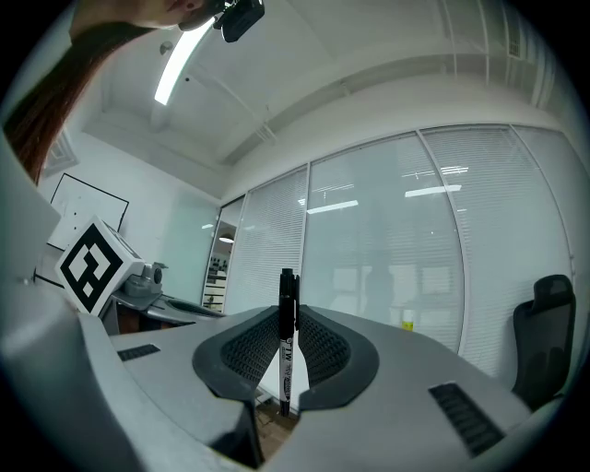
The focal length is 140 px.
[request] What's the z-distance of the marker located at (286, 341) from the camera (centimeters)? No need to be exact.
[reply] About 9cm.
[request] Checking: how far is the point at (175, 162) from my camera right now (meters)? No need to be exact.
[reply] About 1.89m.
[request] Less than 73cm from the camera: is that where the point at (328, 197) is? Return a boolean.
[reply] False
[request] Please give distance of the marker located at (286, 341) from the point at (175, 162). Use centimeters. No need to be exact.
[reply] About 313cm.
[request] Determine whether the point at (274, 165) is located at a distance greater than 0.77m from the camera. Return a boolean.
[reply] True
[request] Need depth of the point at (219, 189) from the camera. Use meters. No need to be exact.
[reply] About 2.52m.
